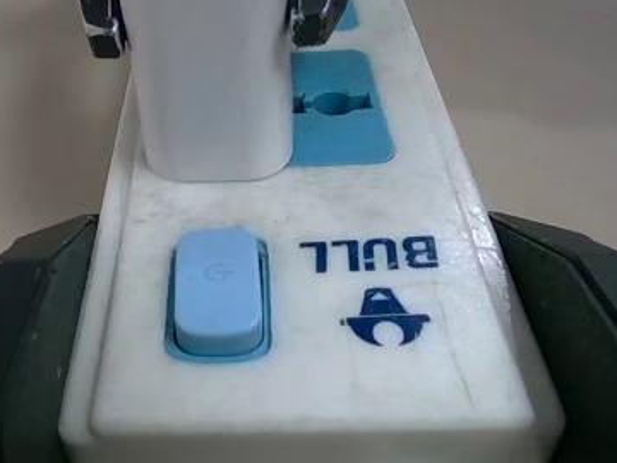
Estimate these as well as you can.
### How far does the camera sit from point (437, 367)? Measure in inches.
3.2 inches.

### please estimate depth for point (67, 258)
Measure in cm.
8.2 centimeters.

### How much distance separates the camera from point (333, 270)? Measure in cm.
9.0 centimeters.

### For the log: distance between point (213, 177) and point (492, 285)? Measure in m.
0.041 meters.

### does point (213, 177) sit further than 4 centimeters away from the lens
Yes.

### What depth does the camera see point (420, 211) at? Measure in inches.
3.9 inches.

